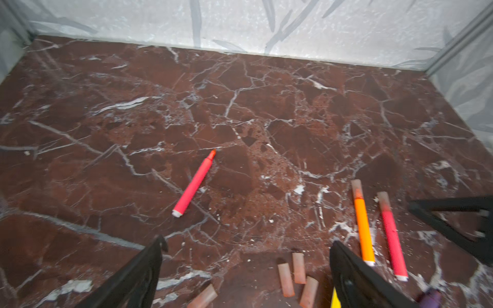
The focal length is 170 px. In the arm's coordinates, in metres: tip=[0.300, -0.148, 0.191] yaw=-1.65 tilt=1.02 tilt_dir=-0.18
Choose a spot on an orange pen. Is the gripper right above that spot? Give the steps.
Orange pen: pixel (362, 217)
Spot straight below the gripper: (222, 261)
Error right in the picture ≈ 0.238 m
Error up in the picture ≈ 0.061 m
Picture right, in the arm's axes = (cos(yaw), sin(yaw)) = (cos(-1.65), sin(-1.65)) = (-0.079, -0.997)
Picture up, in the arm's axes = (-sin(yaw), cos(yaw)) = (0.997, -0.079)
Move = error right × picture right + error up × picture up = 0.238 × (-0.079, -0.997) + 0.061 × (0.997, -0.079) = (0.042, -0.242) m
Target = tip + move = (0.300, -0.148) + (0.042, -0.242) = (0.342, -0.390) m
Length of the move = √(0.042² + (-0.242)²) = 0.246 m
Lined up (within 0.02 m)? 0.246 ≥ 0.02, so no
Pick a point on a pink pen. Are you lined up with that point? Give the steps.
Pink pen: pixel (389, 222)
Spot straight below the gripper: (222, 261)
Error right in the picture ≈ 0.288 m
Error up in the picture ≈ 0.054 m
Picture right, in the arm's axes = (cos(yaw), sin(yaw)) = (cos(-1.65), sin(-1.65)) = (-0.079, -0.997)
Picture up, in the arm's axes = (-sin(yaw), cos(yaw)) = (0.997, -0.079)
Move = error right × picture right + error up × picture up = 0.288 × (-0.079, -0.997) + 0.054 × (0.997, -0.079) = (0.031, -0.291) m
Target = tip + move = (0.300, -0.148) + (0.031, -0.291) = (0.331, -0.439) m
Length of the move = √(0.031² + (-0.291)²) = 0.293 m
Lined up (within 0.02 m)? 0.293 ≥ 0.02, so no
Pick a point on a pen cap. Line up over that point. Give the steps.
Pen cap: pixel (355, 183)
Spot straight below the gripper: (222, 261)
Error right in the picture ≈ 0.246 m
Error up in the picture ≈ 0.121 m
Picture right, in the arm's axes = (cos(yaw), sin(yaw)) = (cos(-1.65), sin(-1.65)) = (-0.079, -0.997)
Picture up, in the arm's axes = (-sin(yaw), cos(yaw)) = (0.997, -0.079)
Move = error right × picture right + error up × picture up = 0.246 × (-0.079, -0.997) + 0.121 × (0.997, -0.079) = (0.101, -0.255) m
Target = tip + move = (0.300, -0.148) + (0.101, -0.255) = (0.401, -0.403) m
Length of the move = √(0.101² + (-0.255)²) = 0.274 m
Lined up before moving (within 0.02 m)? 0.274 ≥ 0.02, so no
